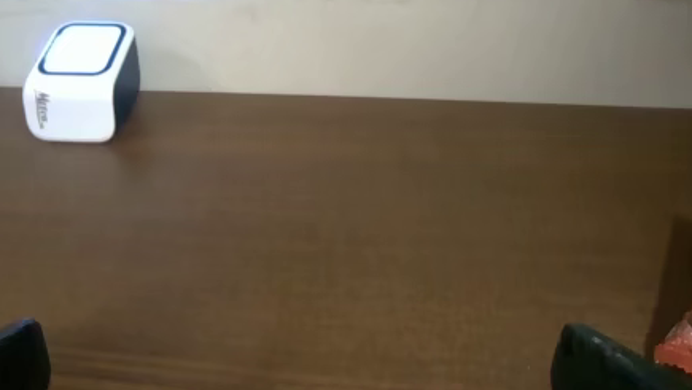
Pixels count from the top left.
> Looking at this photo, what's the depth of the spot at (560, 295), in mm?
~362 mm
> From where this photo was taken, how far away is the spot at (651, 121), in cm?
~61.3 cm
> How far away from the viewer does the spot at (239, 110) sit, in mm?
~577 mm
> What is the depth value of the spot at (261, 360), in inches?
~11.7 in
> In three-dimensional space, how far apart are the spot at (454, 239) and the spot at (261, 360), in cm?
~17.9 cm
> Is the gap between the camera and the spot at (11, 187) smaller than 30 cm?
no
